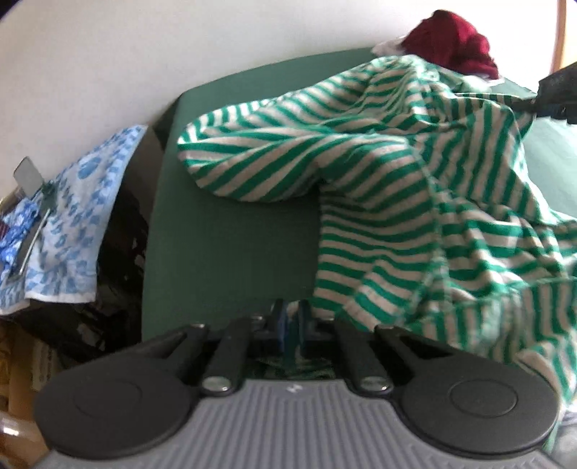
please estimate depth for the dark green table seen at (231, 245)

8.7 in.

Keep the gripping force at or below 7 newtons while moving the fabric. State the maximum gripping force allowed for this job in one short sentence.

The maximum gripping force is 7 newtons.

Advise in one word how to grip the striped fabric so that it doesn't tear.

Gently

how far away is the blue-patterned cloth seen at (72, 224) from the camera in this shot

13.0 in.

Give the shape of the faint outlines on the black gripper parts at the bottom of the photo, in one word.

Round

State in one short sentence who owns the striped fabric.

The photo can't tell who owns the striped fabric.

Which is closer to the camera if you compare pixel (290, 198) and pixel (273, 336)?

Pixel (273, 336).

